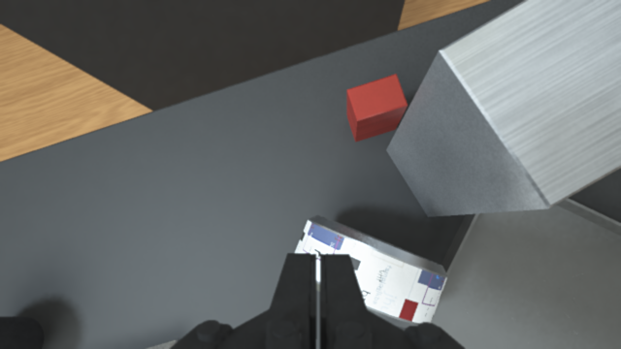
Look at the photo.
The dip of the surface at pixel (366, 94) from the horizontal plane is 0°.
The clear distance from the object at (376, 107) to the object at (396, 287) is 2 inches.
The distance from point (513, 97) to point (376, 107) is 4 inches.
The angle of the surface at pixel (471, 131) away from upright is 0°.
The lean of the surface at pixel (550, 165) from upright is 90°.
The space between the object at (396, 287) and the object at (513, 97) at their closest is 1 inch.
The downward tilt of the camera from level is 80°.
